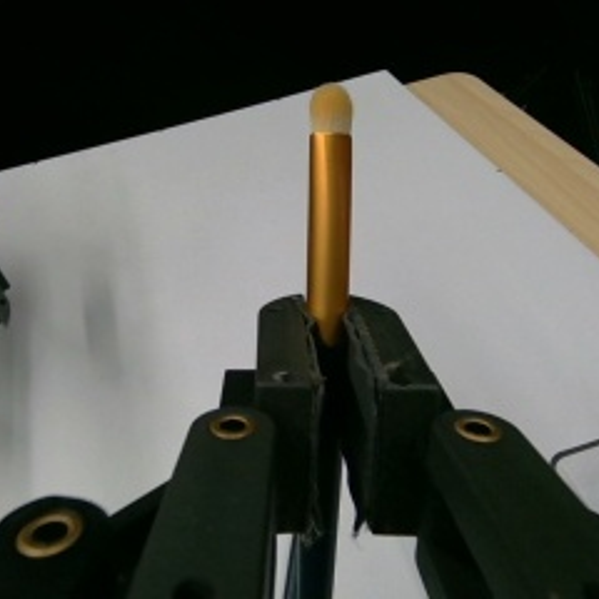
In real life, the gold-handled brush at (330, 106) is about 0.045 meters long.
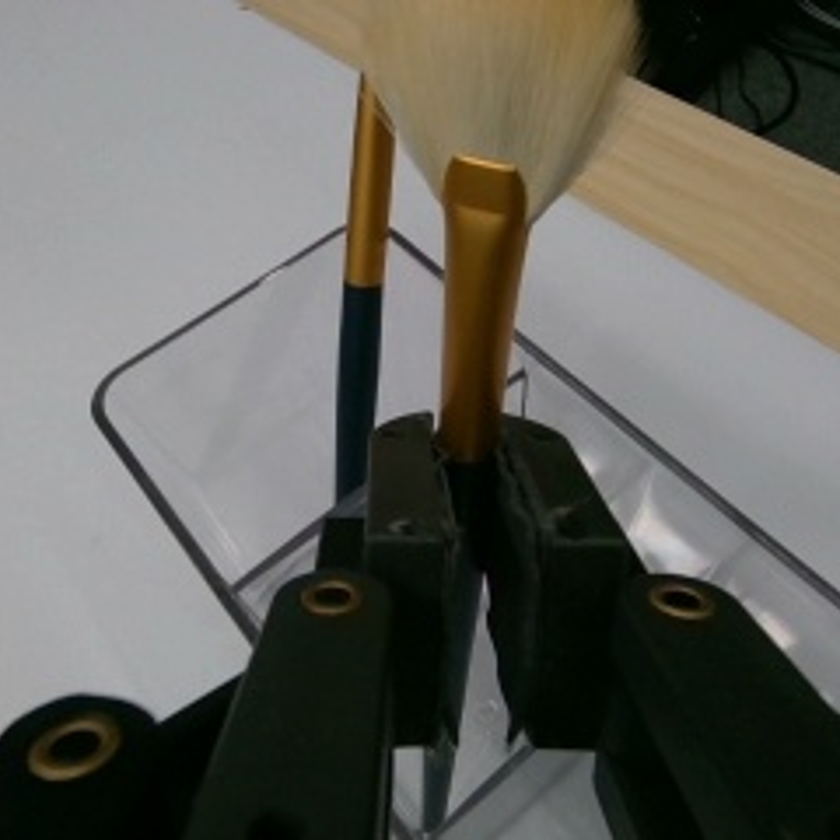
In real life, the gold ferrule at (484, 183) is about 0.036 meters long.
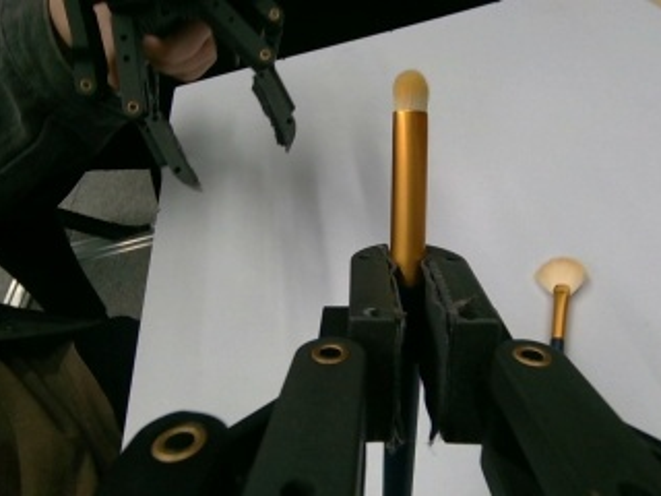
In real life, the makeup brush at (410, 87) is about 0.045 meters long.
